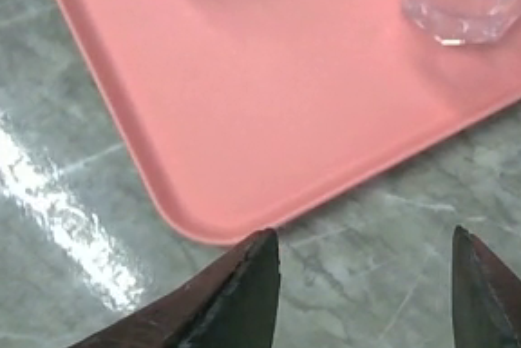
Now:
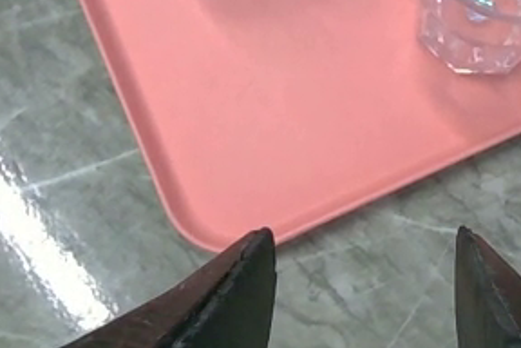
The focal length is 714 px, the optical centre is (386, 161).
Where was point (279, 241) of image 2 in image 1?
[277, 234]
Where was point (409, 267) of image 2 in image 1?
[405, 247]
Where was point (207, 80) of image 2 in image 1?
[189, 68]
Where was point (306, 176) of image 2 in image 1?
[295, 160]
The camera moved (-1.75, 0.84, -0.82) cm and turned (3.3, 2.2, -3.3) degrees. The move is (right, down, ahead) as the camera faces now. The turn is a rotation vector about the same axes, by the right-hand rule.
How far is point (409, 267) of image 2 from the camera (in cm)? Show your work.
Same point in image 1: (405, 247)
Lens distortion: small
Without the rotation = (405, 247) rotated by (-3.3, -2.2, 3.3) degrees = (371, 289)
Shift in x = 371 - 409 = -38 px
Pixels from centre = 371 - 386 = -15 px
Depth = (focal length * move right - pixels from centre * move ahead) / shift = (714 * (-1.75) - (-15) * (-0.82)) / (-38) = (-1249.5 - 12.3) / (-38) = -1261.8 / (-38) = 33.2 cm
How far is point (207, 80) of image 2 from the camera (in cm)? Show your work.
Same point in image 1: (189, 68)
Lens distortion: small
Without the rotation = (189, 68) rotated by (-3.3, -2.2, 3.3) degrees = (165, 97)
Shift in x = 165 - 207 = -42 px
Pixels from centre = 165 - 386 = -221 px
Depth = (focal length * move right - pixels from centre * move ahead) / shift = (714 * (-1.75) - (-221) * (-0.82)) / (-42) = (-1249.5 - 181.22) / (-42) = -1430.72 / (-42) = 34.1 cm
